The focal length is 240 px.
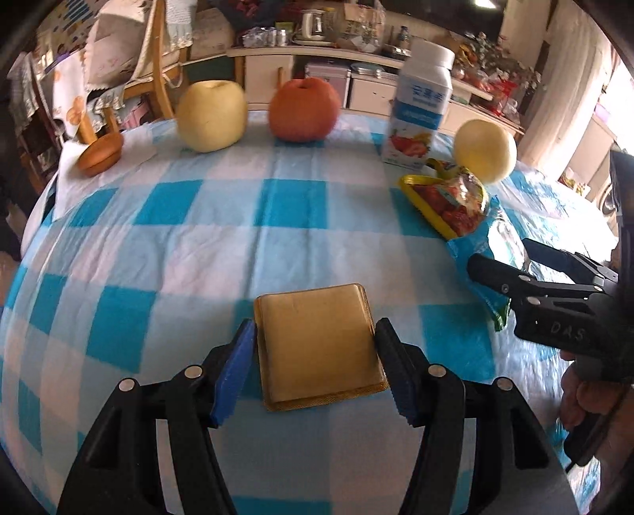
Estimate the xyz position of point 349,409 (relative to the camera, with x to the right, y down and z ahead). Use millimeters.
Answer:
(15, 75, 107)

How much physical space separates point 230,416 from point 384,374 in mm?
80

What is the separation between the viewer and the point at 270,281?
14.5 centimetres

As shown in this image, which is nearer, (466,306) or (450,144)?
(466,306)

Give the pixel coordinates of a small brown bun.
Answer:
(100, 153)

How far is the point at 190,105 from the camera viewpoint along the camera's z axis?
0.169 m

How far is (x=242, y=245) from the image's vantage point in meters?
0.158

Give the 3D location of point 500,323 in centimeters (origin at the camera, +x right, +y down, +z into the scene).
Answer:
(12.4, 4.2, 12.9)

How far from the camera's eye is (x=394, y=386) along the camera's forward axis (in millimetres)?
85

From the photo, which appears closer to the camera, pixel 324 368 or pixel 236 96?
pixel 324 368

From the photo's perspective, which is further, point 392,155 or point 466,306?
point 392,155

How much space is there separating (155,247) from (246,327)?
4.18 inches

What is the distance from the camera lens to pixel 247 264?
0.493 feet

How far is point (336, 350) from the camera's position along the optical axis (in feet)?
0.364

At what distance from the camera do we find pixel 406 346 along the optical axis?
0.297 feet

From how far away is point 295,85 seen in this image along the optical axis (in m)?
0.196

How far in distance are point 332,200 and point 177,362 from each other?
15.8 centimetres

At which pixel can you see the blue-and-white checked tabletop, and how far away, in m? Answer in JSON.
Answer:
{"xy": [198, 246], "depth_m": 0.155}

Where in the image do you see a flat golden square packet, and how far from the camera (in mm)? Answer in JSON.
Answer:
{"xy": [320, 344], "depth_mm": 112}

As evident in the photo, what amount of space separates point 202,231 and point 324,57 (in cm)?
126.7
